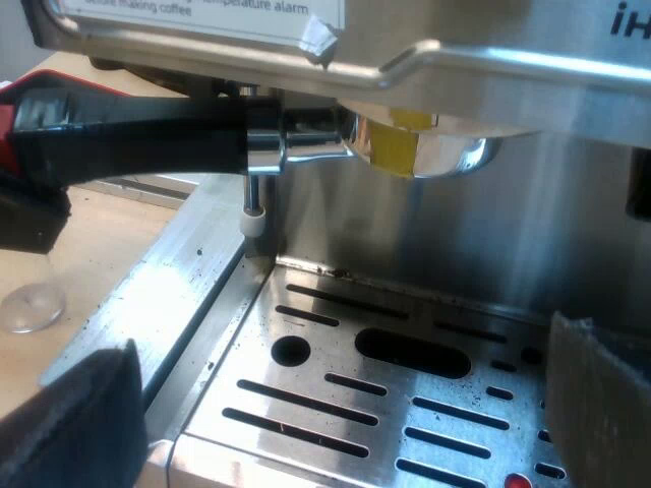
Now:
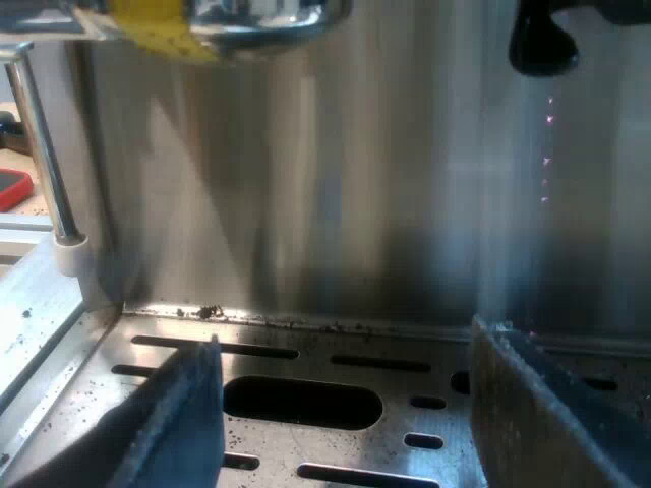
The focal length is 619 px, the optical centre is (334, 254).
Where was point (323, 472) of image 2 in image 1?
[431, 404]
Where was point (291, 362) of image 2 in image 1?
[404, 321]
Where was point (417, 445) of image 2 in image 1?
[494, 395]
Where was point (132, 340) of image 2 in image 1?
[286, 287]
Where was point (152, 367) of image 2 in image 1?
[304, 311]
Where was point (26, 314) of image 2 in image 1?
[199, 253]
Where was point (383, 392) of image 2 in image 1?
[472, 354]
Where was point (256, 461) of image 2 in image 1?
[384, 390]
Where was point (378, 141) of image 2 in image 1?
[500, 180]
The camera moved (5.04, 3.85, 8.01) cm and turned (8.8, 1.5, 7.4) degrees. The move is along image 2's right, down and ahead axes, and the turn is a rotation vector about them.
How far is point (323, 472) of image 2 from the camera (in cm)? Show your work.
In image 1: (431, 404)
Lens distortion: small
With the camera's turn undone = (431, 404) rotated by (-8.8, -1.5, -7.4) degrees = (444, 495)
Disparity in x = 444 - 323 = 121 px
Pixels from centre = 444 - 334 = 110 px
Depth = (focal length * move right - pixels from centre * move ahead) / disparity = (619 * 5.04 - 110 * 8.01) / 121 = (3119.76 - 881.1) / 121 = 2238.66 / 121 = 18.5 cm
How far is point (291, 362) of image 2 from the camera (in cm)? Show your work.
In image 1: (404, 321)
Lens distortion: small
With the camera's turn undone = (404, 321) rotated by (-8.8, -1.5, -7.4) degrees = (404, 410)
Disparity in x = 404 - 291 = 113 px
Pixels from centre = 404 - 334 = 70 px
Depth = (focal length * move right - pixels from centre * move ahead) / disparity = (619 * 5.04 - 70 * 8.01) / 113 = (3119.76 - 560.7) / 113 = 2559.06 / 113 = 22.6 cm
